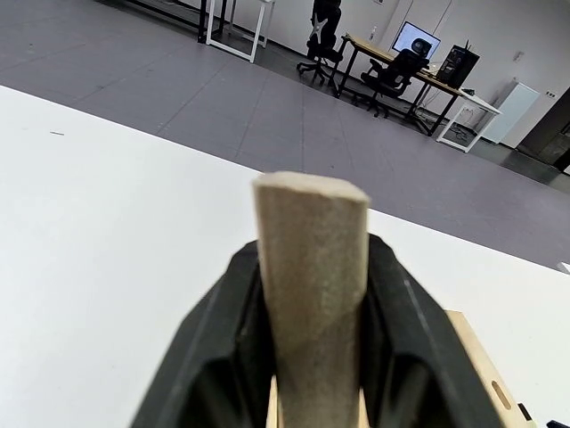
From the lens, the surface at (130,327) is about 24.7 centimetres away.
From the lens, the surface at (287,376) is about 6.8 centimetres away.
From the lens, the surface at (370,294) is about 6.1 centimetres away.
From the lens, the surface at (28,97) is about 41.8 centimetres away.
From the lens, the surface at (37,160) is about 34.3 centimetres away.
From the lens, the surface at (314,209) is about 5.5 centimetres away.
